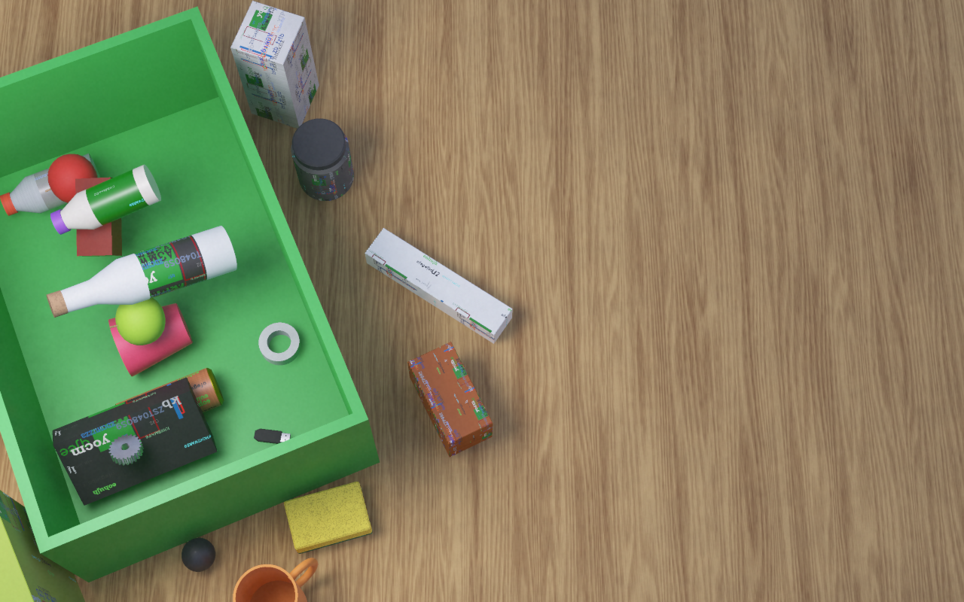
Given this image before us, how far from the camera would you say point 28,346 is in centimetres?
196.3

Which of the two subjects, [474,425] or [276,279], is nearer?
[474,425]

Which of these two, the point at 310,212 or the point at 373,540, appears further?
the point at 310,212

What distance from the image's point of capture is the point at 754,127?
81.90 inches

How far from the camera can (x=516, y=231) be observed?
202.5 centimetres

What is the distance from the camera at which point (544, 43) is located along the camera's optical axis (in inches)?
83.61

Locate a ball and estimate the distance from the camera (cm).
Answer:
(198, 554), 183.2 cm

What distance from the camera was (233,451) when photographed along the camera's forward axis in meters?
1.916

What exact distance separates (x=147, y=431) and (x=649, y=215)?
0.740m

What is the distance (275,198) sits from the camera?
5.909 ft

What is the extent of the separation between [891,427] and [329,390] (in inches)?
29.42

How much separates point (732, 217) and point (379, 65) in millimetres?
551

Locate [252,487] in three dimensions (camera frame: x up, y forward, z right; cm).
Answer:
(-22.7, 177.2, -27.9)

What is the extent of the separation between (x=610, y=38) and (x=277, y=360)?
67.8 cm

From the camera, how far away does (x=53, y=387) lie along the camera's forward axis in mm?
1944

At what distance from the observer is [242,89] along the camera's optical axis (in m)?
2.096

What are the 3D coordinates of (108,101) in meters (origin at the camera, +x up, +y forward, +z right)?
(0.271, 1.981, -0.507)
